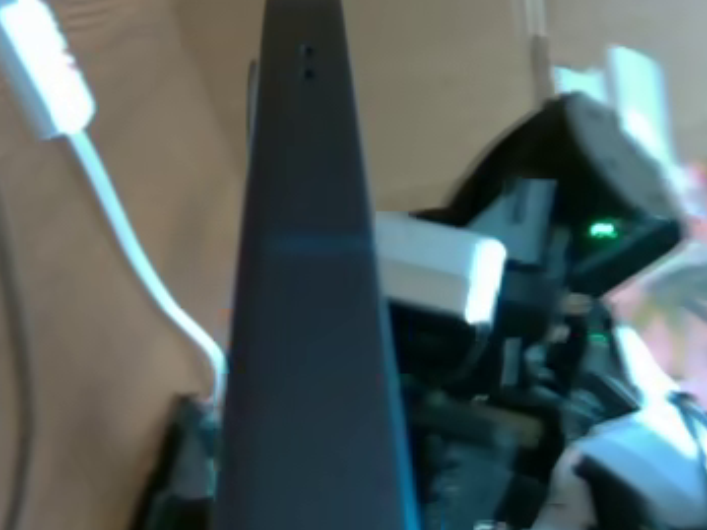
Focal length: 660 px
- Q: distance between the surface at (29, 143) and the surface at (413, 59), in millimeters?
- A string stretched from the surface at (29, 143) to the surface at (413, 59) would measure 523mm.
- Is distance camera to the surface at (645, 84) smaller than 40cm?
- No.
